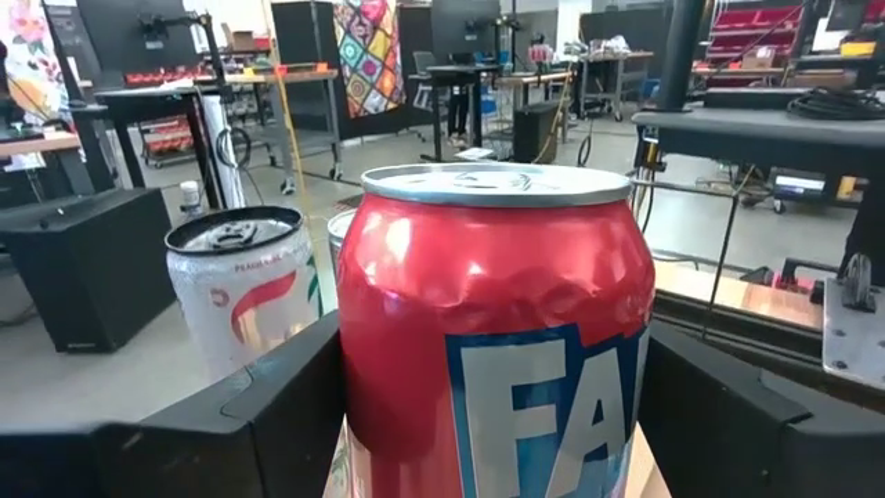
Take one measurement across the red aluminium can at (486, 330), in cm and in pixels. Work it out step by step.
Actual size ≈ 5.4 cm
Opposite edges: (342, 330), (645, 330)
Size in pixels = 645 - 342 = 303 px
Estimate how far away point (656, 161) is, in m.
0.86
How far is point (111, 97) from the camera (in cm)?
238.1
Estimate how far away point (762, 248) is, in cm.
245.7
